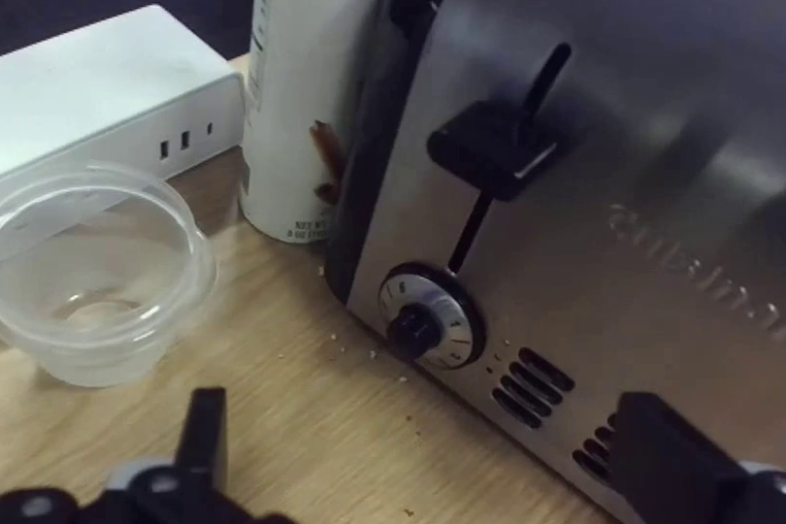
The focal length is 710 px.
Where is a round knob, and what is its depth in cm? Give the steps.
Pixel: (414, 333)
Edges: (391, 344), (434, 316)
Size in the image = √((434 − 391)² + (344 − 316)²) = 51 px
Real size ≈ 2.1 cm
Depth = focal length × real size / size in the image = 710 × 2.1 / 51 = 29.2 cm
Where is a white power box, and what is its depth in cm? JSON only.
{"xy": [121, 95], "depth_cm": 34.7}
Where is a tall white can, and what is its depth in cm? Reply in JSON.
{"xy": [311, 8], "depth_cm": 27.0}
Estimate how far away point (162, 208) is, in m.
0.303
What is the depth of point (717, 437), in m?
0.235
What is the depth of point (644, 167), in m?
0.201
